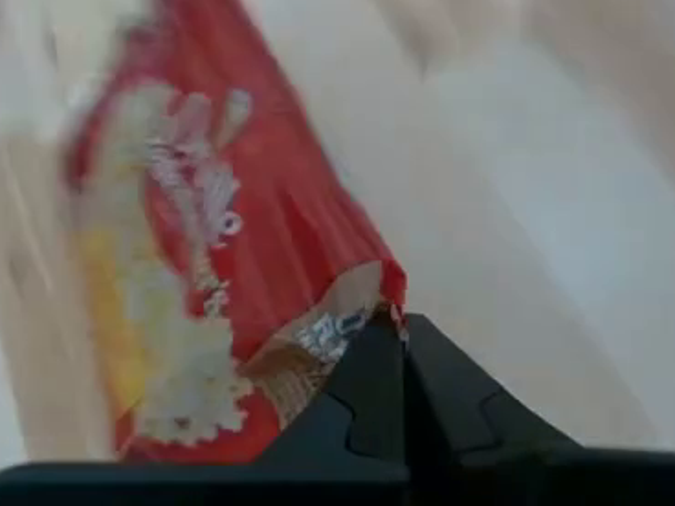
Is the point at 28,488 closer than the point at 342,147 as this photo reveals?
Yes

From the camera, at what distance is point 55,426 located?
0.675 feet

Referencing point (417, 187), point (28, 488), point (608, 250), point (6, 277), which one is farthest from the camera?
point (6, 277)

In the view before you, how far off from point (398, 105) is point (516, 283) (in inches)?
2.78

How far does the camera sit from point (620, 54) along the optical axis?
0.183 metres

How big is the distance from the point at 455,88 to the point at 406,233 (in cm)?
5.1

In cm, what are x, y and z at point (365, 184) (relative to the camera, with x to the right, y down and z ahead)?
(0.9, -2.3, 19.5)

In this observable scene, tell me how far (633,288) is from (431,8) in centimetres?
11.3

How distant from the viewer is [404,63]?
0.202m

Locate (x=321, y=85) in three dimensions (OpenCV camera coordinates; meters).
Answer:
(-0.005, -0.059, 0.209)

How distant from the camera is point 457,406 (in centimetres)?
7.2

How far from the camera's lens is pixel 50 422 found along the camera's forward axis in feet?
0.678

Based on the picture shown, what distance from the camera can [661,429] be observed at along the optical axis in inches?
6.15

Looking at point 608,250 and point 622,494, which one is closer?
point 622,494

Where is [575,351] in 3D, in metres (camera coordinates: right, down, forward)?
(0.066, 0.027, 0.166)

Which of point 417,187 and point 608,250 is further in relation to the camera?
point 417,187

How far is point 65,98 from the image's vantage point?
9.44 inches

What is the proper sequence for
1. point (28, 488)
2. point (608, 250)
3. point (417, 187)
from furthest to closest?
point (417, 187)
point (608, 250)
point (28, 488)

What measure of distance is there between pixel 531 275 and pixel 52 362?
166mm

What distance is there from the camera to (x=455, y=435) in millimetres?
66

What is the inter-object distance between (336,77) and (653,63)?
100 mm

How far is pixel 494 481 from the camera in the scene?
56mm

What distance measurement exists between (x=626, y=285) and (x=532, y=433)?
11.8cm
